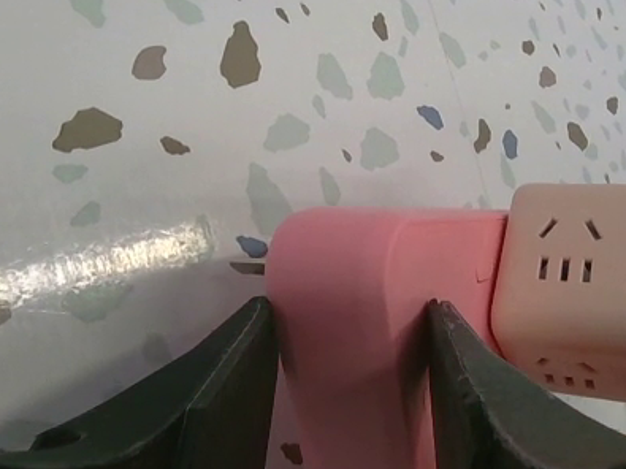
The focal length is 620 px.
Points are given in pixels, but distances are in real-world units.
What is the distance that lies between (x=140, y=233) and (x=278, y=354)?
57mm

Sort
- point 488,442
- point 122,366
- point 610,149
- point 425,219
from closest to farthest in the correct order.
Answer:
point 488,442, point 425,219, point 122,366, point 610,149

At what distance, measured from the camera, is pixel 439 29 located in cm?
27.5

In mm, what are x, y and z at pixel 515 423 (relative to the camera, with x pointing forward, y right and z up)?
(75, 25, -23)

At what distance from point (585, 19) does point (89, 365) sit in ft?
1.173

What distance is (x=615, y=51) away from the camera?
39.4 centimetres

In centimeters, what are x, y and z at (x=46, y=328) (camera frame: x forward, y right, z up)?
(15.6, -6.3, -2.2)

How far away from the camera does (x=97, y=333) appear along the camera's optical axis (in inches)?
6.38

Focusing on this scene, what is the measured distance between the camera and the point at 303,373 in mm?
139

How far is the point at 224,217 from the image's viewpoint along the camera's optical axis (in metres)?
0.190

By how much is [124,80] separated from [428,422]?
0.124 m

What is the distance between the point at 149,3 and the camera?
0.618 feet

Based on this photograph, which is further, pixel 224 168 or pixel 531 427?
pixel 224 168

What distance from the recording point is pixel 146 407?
8.7 centimetres

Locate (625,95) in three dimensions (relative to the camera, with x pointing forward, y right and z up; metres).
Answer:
(0.389, 0.209, 0.093)

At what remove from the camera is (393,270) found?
0.416 feet

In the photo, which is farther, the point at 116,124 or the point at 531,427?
the point at 116,124

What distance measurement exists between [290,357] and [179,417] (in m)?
0.058

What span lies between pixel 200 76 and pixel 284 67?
0.110ft

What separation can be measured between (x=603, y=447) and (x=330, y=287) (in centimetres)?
7.1

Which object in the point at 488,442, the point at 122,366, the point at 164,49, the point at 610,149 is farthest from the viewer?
the point at 610,149

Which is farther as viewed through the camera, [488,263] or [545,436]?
[488,263]

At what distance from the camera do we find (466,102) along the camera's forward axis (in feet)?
0.910
